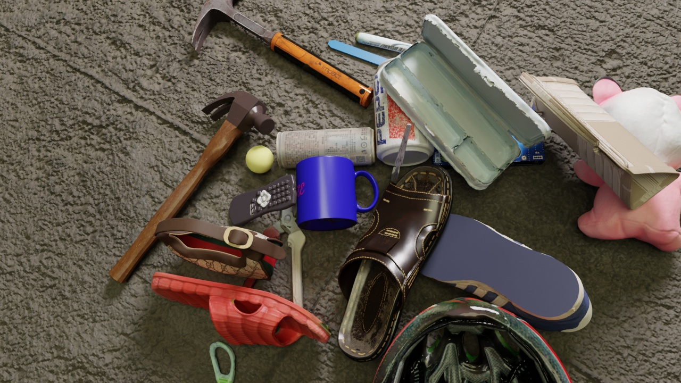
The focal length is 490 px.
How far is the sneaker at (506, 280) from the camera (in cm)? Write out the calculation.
Edge pixels: (435, 243), (591, 316)
Actual size across the line of sight ~ 21.7 cm
Apparent size = sqrt((591 - 435)**2 + (316 - 243)**2) = 172 px
Distance from the camera = focal length * actual size / apparent size = 490 * 21.7 / 172 = 61.8 cm
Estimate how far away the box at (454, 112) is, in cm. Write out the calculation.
Edge pixels: (424, 17), (545, 139)
Actual size across the line of sight ~ 20.9 cm
Apparent size = sqrt((545 - 424)**2 + (139 - 17)**2) = 172 px
Distance from the camera = focal length * actual size / apparent size = 490 * 20.9 / 172 = 59.5 cm
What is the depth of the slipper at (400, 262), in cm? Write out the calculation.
Edge pixels: (432, 165), (344, 353)
Actual size across the line of sight ~ 26.1 cm
Apparent size = sqrt((432 - 344)**2 + (353 - 165)**2) = 208 px
Distance from the camera = focal length * actual size / apparent size = 490 * 26.1 / 208 = 61.5 cm
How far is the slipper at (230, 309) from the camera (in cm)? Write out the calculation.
Edge pixels: (154, 292), (322, 321)
Actual size across the line of sight ~ 21.5 cm
Apparent size = sqrt((322 - 154)**2 + (321 - 292)**2) = 170 px
Distance from the camera = focal length * actual size / apparent size = 490 * 21.5 / 170 = 62.0 cm
